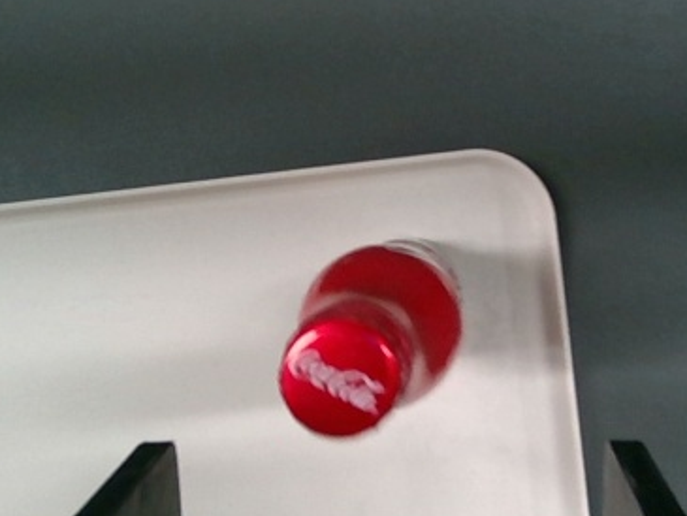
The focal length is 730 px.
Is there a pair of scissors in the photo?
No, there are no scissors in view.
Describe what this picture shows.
A small bottle with a shiny red cap and a red label stands on a pale tray, which rests on a dark surface, with gripper fingers visible at the bottom edges.
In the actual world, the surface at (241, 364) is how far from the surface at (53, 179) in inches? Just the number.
5.0
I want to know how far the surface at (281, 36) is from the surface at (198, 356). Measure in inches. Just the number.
6.1
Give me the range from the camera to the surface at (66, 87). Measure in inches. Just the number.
14.1
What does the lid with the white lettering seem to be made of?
Shiny metal
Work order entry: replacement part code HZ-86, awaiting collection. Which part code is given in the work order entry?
HZ-86
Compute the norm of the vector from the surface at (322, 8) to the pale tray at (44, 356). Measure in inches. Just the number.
8.3
